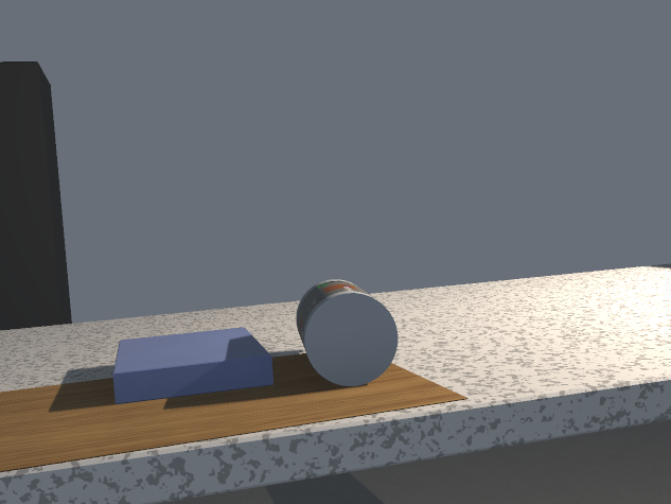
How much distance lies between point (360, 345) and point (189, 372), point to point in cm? 12
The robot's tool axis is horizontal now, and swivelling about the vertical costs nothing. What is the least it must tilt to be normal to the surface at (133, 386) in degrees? 0
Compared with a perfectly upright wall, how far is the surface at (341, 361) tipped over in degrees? 0
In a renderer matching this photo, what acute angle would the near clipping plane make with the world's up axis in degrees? 3
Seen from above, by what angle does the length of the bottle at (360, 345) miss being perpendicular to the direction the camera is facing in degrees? 84
